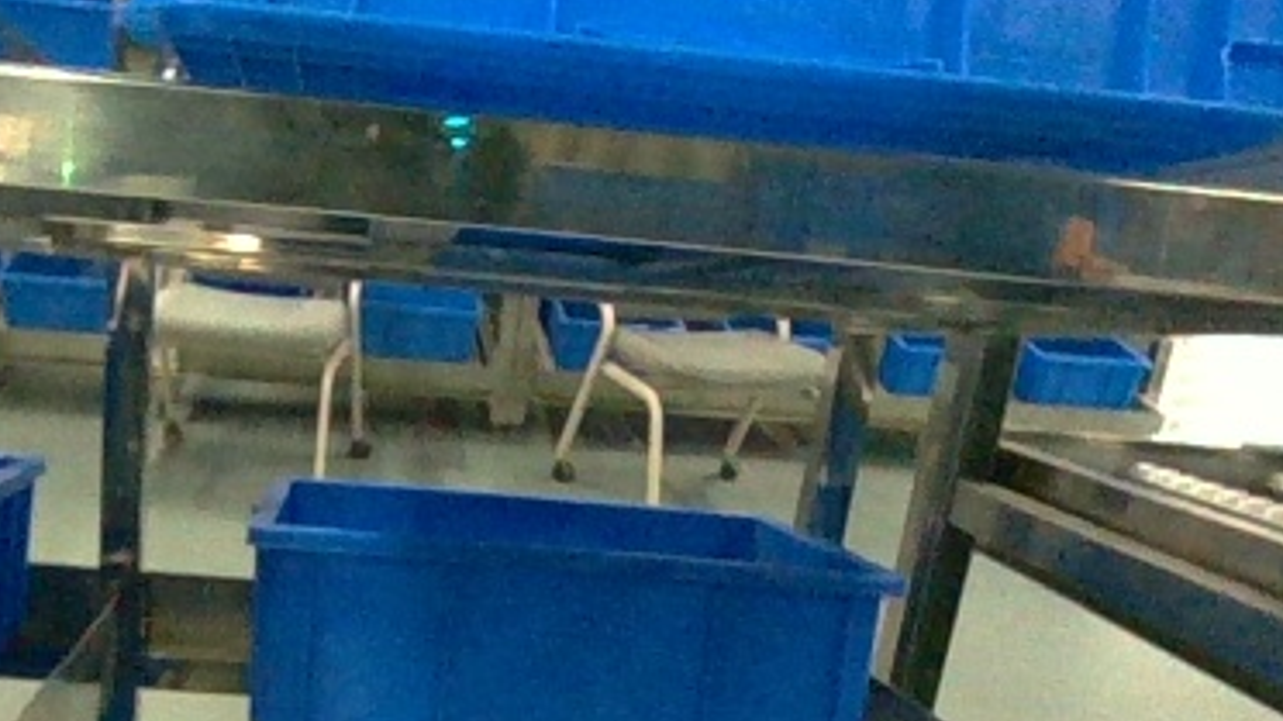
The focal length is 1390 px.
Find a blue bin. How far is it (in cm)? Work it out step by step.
Pixel: (470, 629)
Edges: (254, 617), (867, 655)
Apparent size = √((867 - 254)² + (655 - 617)²) = 614 px
Physical size ≈ 44.6 cm
Depth = focal length · physical size / apparent size = 1390 · 44.6 / 614 = 101.0 cm
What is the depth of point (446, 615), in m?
0.989
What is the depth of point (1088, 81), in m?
0.462
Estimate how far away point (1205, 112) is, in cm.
45.9
